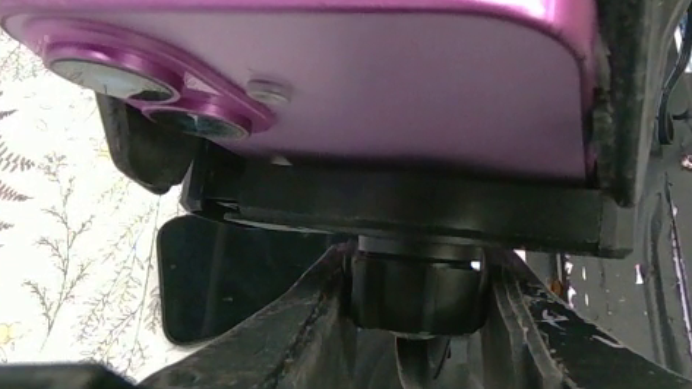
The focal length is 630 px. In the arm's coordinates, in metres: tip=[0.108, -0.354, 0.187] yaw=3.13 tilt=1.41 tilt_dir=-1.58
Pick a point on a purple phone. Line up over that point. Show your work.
Purple phone: pixel (389, 51)
Going straight down, the gripper lands at: (428, 261)
Gap right in the picture ≈ -0.003 m
Gap up in the picture ≈ -0.013 m (measured parallel to the ground, though from here the point appears above the landing spot)
Picture right, in the arm's axes = (cos(yaw), sin(yaw)) = (cos(3.13), sin(3.13)) = (-1.000, 0.012)
Picture up, in the arm's axes = (-sin(yaw), cos(yaw)) = (-0.012, -1.000)
Move = gap right · picture right + gap up · picture up = -0.003 · (-1.000, 0.012) + (-0.013) · (-0.012, -1.000) = (0.003, 0.013) m
Goal = tip + move = (0.108, -0.354) + (0.003, 0.013) = (0.111, -0.341) m
Length of the move = √(0.003² + 0.013²) = 0.013 m
Lined up to begin with (within 0.02 m)? 0.013 < 0.02, so yes
